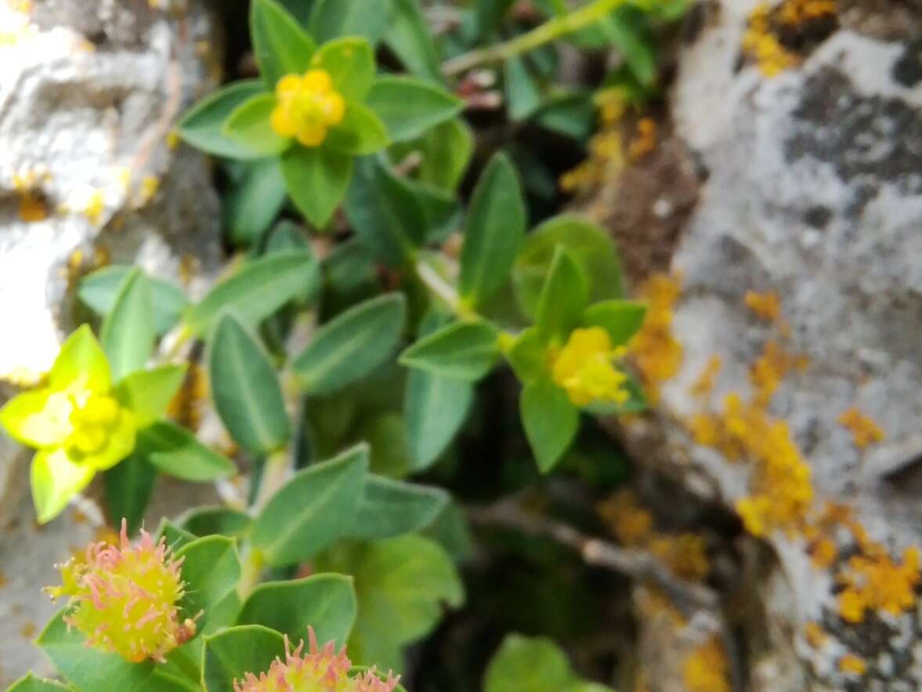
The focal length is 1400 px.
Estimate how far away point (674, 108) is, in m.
0.132
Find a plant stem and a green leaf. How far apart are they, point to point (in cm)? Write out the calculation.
Plant stem: at (538, 35), depth: about 13.6 cm
Green leaf: at (491, 231), depth: about 12.3 cm
Gap in the image plane: about 2.0 cm
Depth gap = 13.6 - 12.3 = 1.3 cm
Total distance = sqrt(gap in the image plane^2 + depth gap^2) = sqrt(2.0^2 + 1.3^2) = 2.4 cm
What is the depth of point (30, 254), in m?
0.114
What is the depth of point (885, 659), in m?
0.108
